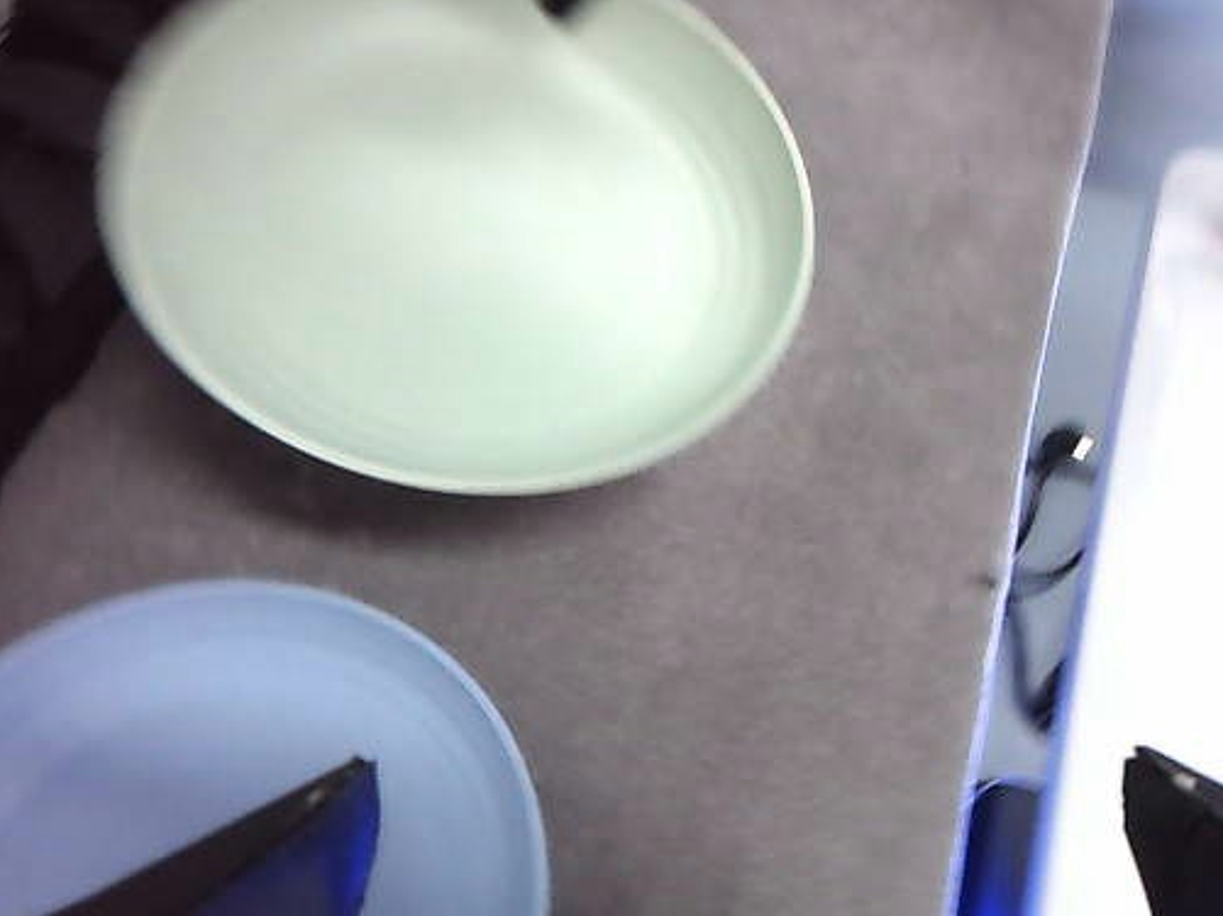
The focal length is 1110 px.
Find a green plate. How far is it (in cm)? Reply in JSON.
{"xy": [472, 245], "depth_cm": 40.5}
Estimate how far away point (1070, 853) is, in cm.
34.5
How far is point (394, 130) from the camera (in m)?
0.395
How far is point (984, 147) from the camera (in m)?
0.488
